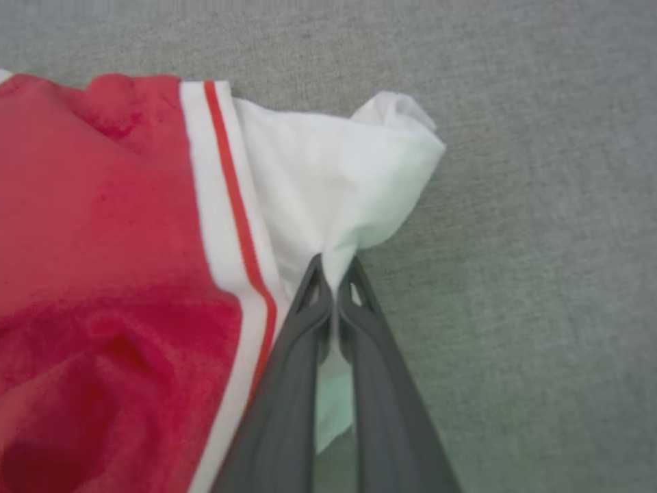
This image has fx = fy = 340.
How far does the camera sit from the point at (x=31, y=29)? Give it in centimeters. 13.4
I need to know which is nearer the camera, the point at (x=202, y=295) or the point at (x=155, y=19). point at (x=202, y=295)
what is distance between the point at (x=155, y=19) and the point at (x=202, y=295)
Give it in centimeters. 11.2
What depth would a depth sensor at the camera report for the point at (x=288, y=274)? Give it in centimeters. 10.5
